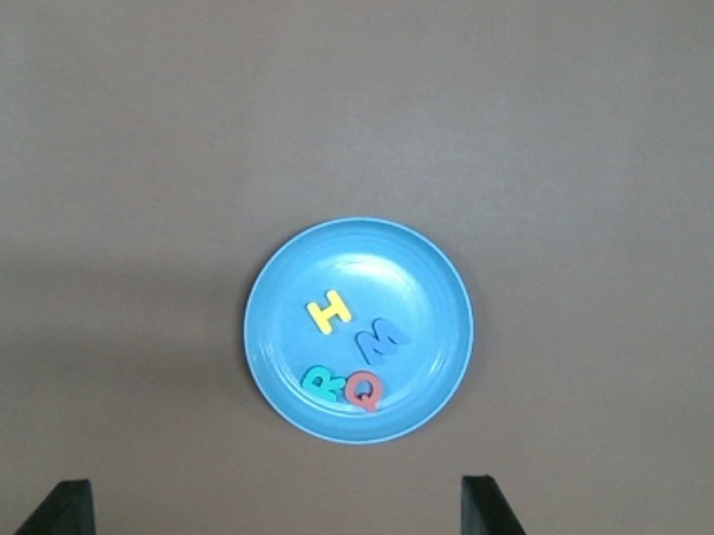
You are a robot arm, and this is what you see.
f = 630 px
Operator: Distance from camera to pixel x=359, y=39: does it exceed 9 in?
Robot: Yes.
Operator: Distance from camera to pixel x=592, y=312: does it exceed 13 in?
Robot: Yes.
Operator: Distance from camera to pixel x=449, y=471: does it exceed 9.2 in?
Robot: Yes.
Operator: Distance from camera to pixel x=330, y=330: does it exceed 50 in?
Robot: No.
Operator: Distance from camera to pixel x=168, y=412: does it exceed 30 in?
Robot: No.
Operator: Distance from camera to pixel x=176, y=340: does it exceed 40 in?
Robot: No.
